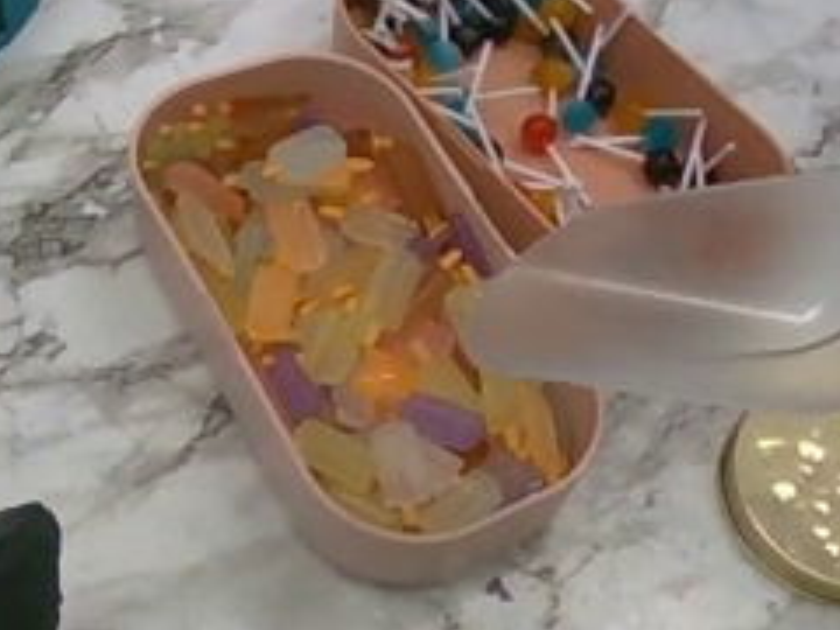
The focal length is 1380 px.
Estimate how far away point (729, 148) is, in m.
0.524
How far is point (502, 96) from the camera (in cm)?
52.1
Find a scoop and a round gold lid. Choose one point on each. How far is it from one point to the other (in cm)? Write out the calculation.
Scoop: at (761, 292), depth ≈ 29.7 cm
Round gold lid: at (813, 484), depth ≈ 47.3 cm
Difference across the image ≈ 7.4 cm
Depth difference = 47.3 − 29.7 = 17.6 cm
Total distance = √(difference across the image² + depth difference²) = √(7.4² + 17.6²) = 19.1 cm
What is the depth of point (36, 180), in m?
0.486
